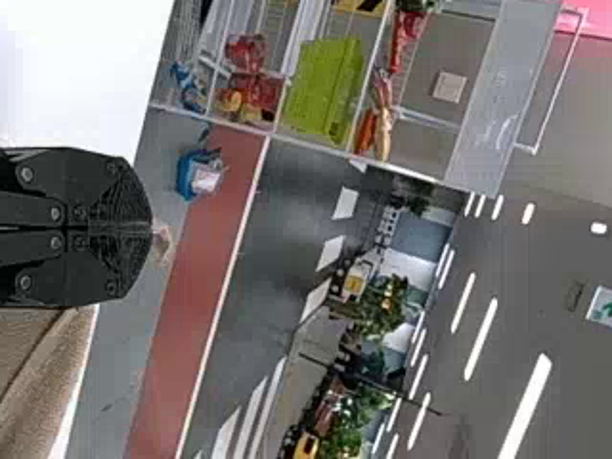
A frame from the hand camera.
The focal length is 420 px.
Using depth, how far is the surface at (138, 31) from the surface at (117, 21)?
Looks like 1.4 inches.
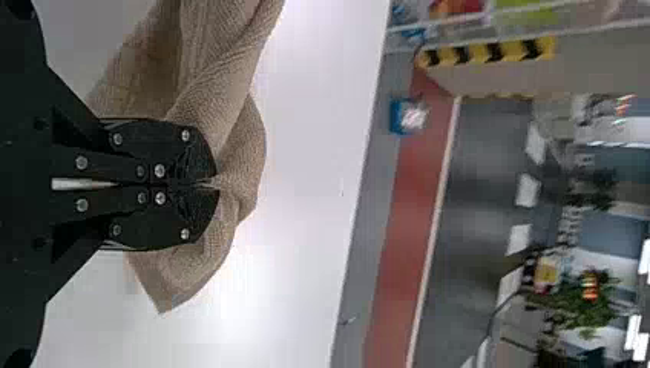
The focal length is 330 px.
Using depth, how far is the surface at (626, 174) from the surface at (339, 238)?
Looks like 505.0 inches.
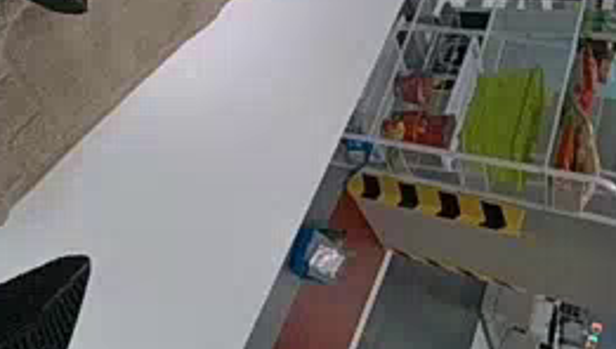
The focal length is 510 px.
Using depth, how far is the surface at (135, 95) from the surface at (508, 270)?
Looks like 99.5 inches.
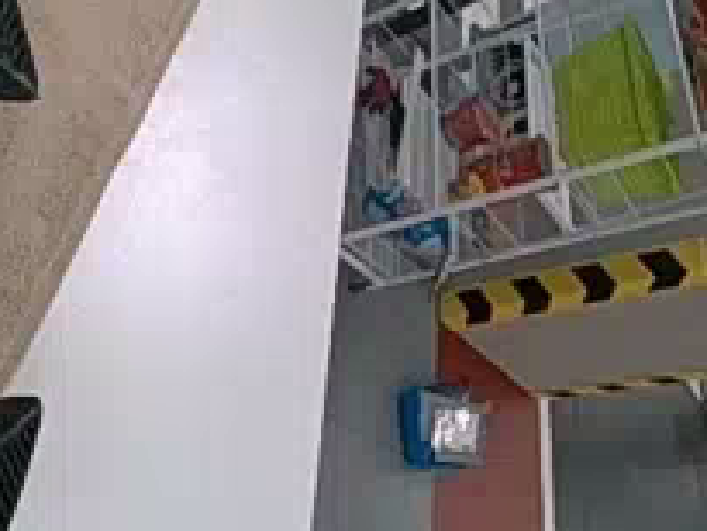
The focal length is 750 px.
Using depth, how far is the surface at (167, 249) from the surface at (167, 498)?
Looks like 4.7 inches.
